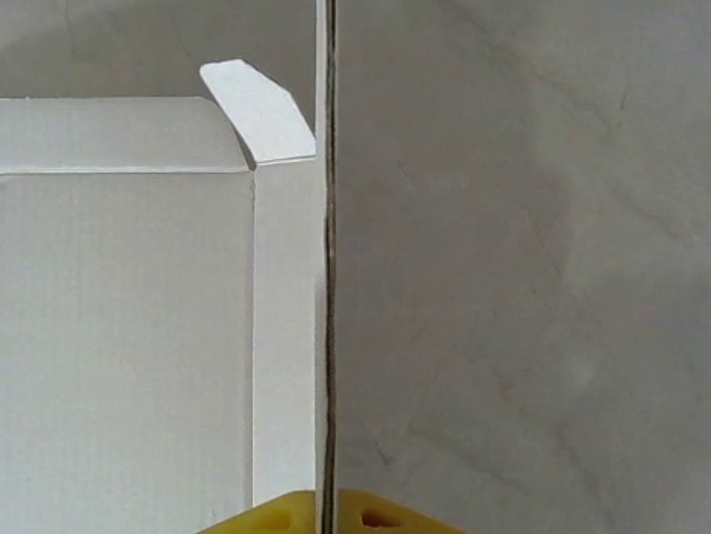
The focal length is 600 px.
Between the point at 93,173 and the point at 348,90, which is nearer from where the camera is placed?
the point at 93,173

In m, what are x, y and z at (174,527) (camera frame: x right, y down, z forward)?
(-0.071, 0.103, 0.224)

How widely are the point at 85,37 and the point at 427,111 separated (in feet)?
0.477

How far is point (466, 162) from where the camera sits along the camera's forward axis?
0.271 meters

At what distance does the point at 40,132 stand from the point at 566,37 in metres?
0.236

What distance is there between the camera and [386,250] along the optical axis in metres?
0.258

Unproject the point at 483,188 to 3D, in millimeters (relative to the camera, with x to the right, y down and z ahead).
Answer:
(57, -35, 271)

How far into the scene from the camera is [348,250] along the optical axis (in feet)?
0.830

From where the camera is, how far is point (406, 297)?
0.845 ft

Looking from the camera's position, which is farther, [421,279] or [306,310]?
[421,279]

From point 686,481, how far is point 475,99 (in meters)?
0.203

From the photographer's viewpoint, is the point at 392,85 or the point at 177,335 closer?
the point at 177,335

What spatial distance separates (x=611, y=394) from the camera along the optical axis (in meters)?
0.276

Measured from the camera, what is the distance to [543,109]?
0.283 metres

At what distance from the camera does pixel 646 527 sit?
10.77 inches

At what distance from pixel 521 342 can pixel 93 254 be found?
0.608 feet

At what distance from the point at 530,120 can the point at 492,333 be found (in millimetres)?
99

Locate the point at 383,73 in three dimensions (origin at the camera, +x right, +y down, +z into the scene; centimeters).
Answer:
(1.2, -8.4, 26.6)

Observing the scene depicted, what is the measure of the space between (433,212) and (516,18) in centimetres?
10.1

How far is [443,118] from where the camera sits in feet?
0.886

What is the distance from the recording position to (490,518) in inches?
10.08
